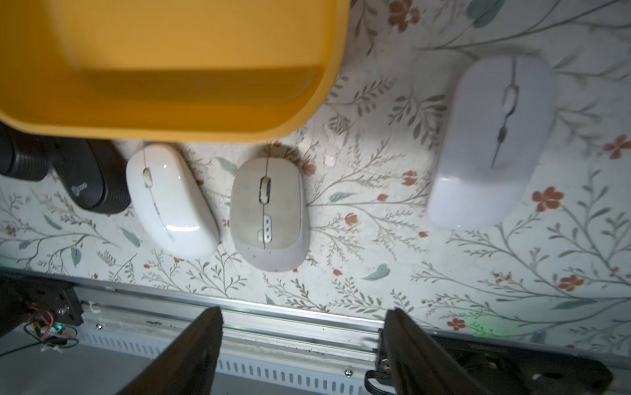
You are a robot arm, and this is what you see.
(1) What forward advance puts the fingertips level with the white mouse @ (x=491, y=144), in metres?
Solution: Roughly 0.08 m.
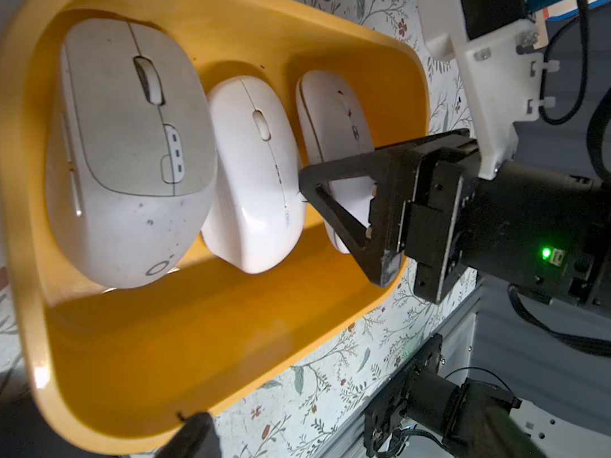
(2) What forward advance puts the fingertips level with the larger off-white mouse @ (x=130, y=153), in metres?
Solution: Roughly 0.07 m.
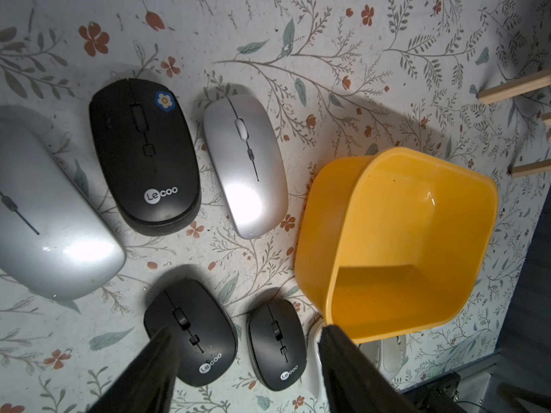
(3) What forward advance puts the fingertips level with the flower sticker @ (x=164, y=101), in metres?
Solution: Roughly 0.10 m.
